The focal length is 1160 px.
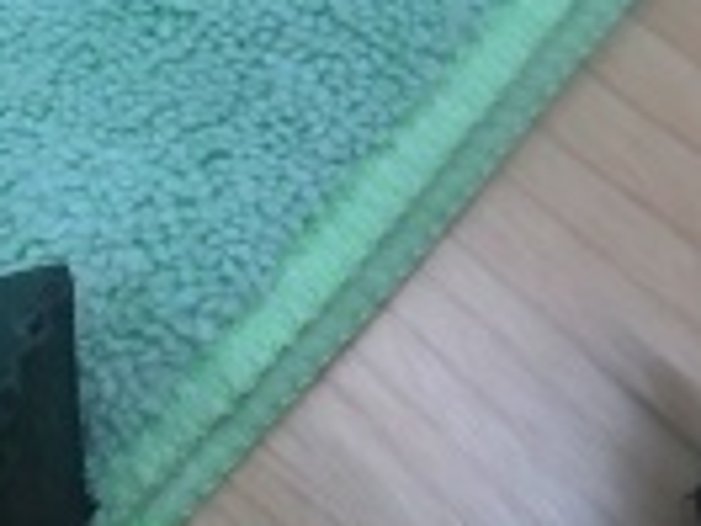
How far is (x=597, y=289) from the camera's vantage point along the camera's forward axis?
0.386ft

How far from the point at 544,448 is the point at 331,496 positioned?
0.021m

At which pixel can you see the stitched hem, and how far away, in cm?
(554, 50), 12.2 cm

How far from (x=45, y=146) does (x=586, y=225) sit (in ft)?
0.181

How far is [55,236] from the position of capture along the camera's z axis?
9.8 cm

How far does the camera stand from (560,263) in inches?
4.67

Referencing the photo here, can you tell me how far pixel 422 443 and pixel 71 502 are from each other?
37 mm

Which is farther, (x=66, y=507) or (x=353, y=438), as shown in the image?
(x=353, y=438)

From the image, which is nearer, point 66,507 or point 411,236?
point 66,507

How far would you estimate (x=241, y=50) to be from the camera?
10.7cm

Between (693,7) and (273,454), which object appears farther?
(693,7)

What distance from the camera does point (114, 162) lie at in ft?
0.332

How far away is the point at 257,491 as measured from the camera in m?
0.106

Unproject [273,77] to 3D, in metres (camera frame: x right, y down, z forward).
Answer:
(-0.007, -0.017, 0.105)

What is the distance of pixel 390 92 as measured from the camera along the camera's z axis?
4.11 inches

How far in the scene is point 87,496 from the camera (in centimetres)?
9.3

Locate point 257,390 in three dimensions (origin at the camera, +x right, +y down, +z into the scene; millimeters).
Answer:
(-8, 11, 98)
